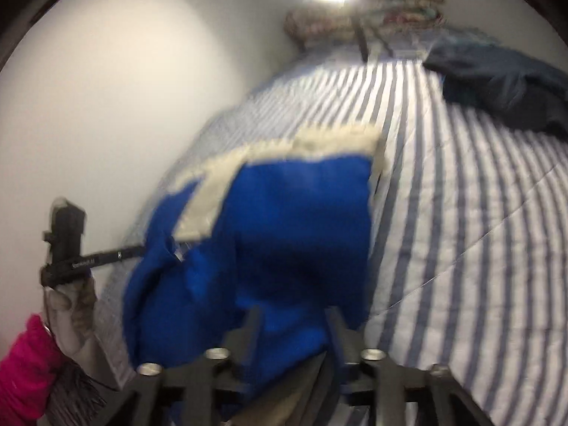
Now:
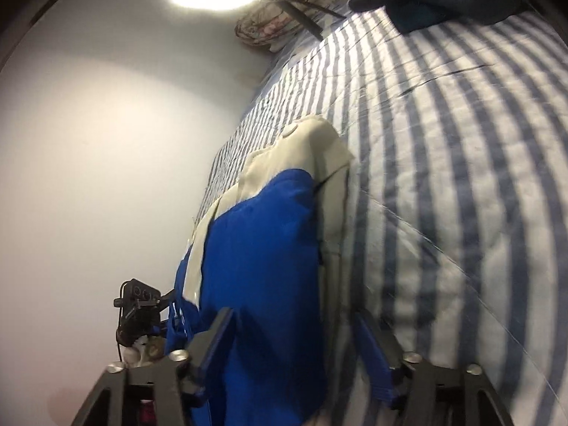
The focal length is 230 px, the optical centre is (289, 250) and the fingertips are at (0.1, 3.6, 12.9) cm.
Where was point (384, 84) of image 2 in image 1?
[421, 131]
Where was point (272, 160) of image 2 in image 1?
[335, 141]
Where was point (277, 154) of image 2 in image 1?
[345, 140]
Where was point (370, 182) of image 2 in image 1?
[399, 189]
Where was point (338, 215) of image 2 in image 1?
[373, 201]
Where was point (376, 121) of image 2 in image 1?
[409, 151]
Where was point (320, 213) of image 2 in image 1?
[368, 196]
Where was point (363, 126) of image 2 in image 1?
[398, 150]
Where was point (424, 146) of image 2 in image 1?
[441, 184]
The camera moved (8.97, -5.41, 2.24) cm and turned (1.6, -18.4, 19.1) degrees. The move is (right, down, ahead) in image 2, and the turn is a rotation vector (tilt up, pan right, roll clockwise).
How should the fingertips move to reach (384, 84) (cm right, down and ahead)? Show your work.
Match in image 1: (421, 131)
Lens distortion: too large to triangulate
Depth by eye ≈ 15.8 cm
Right of the camera ≈ 8.9 cm
Down from the camera ≈ -15.4 cm
Offset = (right, down, depth) - fingertips = (8.9, -15.4, 15.8) - (0.1, 3.6, 12.9) = (8.8, -19.0, 2.9) cm
If I closed now, would that point be between the fingertips? no
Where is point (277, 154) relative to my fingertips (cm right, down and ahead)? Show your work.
Match in image 1: (345, 140)
Lens distortion: large, but it has little effect on this depth
Corrected for the turn = (345, 140) rotated by (-1.6, 18.4, -19.1) degrees = (385, 110)
Shift in x = 385 - 277 = 108 px
Pixels from centre = 385 - 289 = 96 px
Depth = (focal length × move right - pixels from centre × move ahead) / shift = (230 × 8.97 - 96 × 2.24) / 108 = (2063.1 - 215.04) / 108 = 1848.06 / 108 = 17.1 cm
Right of the camera ≈ -0.9 cm
Down from the camera ≈ -7.6 cm
Offset = (right, down, depth) - fingertips = (-0.9, -7.6, 17.1) - (0.1, 3.6, 12.9) = (-1.0, -11.2, 4.2) cm
If I closed now, would that point be between the fingertips? no
